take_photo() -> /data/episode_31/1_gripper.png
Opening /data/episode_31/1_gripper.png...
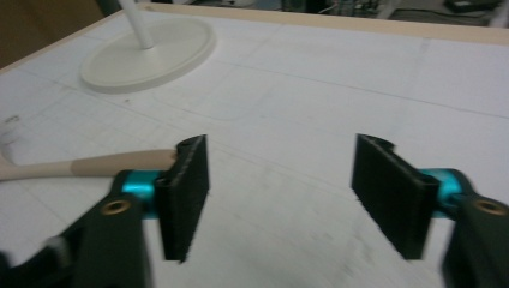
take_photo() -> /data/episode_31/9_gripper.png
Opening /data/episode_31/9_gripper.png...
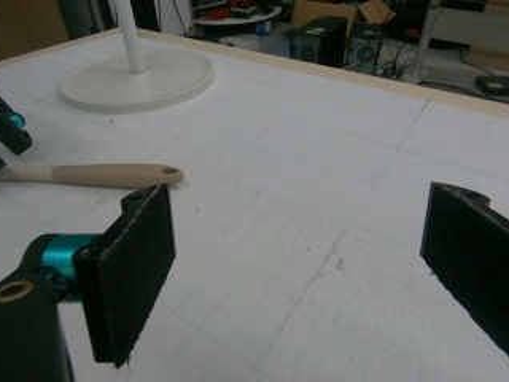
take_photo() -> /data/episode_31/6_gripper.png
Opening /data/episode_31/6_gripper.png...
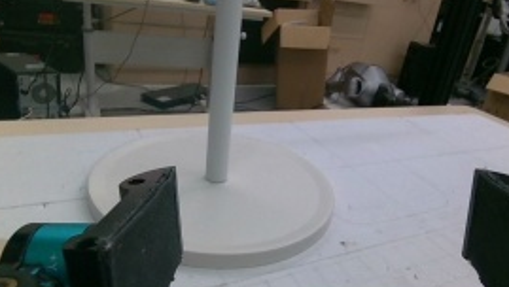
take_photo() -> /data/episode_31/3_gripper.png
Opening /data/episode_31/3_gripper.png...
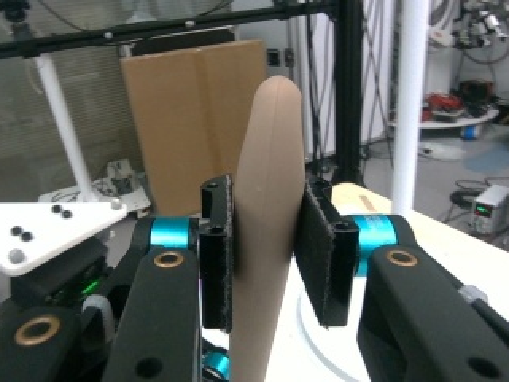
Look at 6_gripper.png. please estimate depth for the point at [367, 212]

366 millimetres

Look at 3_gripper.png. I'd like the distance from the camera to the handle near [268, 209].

92 millimetres

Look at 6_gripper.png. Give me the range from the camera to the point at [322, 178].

392 millimetres

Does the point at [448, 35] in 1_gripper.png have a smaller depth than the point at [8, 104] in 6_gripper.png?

Yes

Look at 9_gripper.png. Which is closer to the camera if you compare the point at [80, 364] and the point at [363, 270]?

The point at [80, 364]

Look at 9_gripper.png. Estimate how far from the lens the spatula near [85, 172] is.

300 millimetres

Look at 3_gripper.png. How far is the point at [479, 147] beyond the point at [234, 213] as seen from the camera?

2485 millimetres

